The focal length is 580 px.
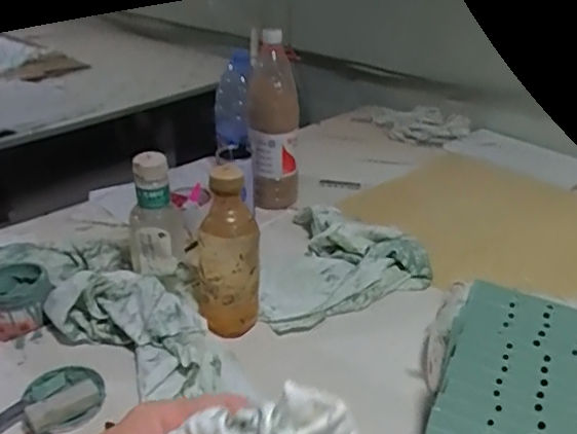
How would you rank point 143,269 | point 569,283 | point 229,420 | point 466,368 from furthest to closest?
point 569,283 → point 143,269 → point 466,368 → point 229,420

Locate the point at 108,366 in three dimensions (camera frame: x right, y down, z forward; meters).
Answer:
(-0.218, 0.180, 0.705)

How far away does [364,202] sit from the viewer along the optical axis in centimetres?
106.4

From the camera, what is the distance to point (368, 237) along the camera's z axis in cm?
86.5

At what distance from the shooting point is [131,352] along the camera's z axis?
708 mm

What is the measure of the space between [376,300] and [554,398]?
343mm

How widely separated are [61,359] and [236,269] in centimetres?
24.4

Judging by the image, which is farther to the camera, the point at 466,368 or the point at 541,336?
the point at 541,336

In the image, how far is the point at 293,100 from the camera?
993 millimetres

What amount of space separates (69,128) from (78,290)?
1.181 m

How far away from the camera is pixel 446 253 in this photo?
96.1 centimetres

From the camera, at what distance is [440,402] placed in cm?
45.1

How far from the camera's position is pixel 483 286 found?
591 millimetres

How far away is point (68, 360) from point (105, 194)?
55.3 centimetres

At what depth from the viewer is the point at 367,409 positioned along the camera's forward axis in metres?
0.732

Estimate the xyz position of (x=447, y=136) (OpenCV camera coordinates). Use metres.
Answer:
(0.364, -0.185, 1.339)

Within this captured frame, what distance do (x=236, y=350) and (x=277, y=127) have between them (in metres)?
0.434

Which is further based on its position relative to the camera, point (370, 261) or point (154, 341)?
point (370, 261)

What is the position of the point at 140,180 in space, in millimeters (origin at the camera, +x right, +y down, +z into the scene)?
(-179, -44, 704)

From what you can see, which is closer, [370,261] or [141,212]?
[141,212]

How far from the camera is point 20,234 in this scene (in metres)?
0.991

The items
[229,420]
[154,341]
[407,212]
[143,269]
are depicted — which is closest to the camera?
[229,420]

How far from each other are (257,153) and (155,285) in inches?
15.12
